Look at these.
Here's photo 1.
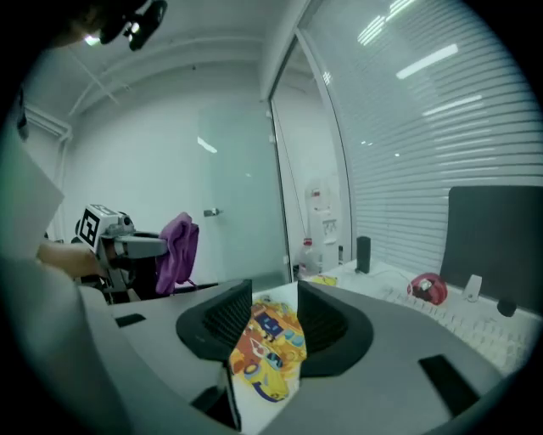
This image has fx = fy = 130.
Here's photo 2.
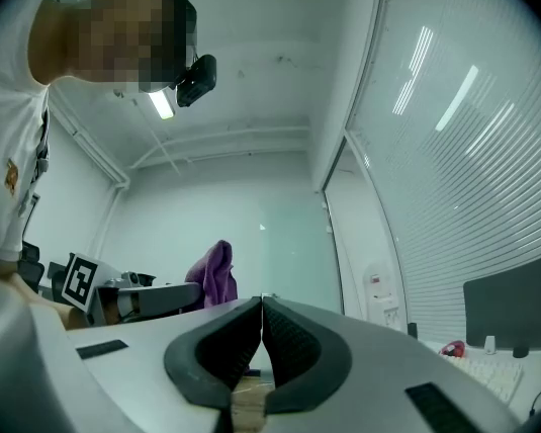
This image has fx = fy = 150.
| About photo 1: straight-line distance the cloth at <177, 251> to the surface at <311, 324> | 20.7 centimeters |
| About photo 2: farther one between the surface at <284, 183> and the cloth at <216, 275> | The surface at <284, 183> |
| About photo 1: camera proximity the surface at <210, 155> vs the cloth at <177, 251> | The cloth at <177, 251> |
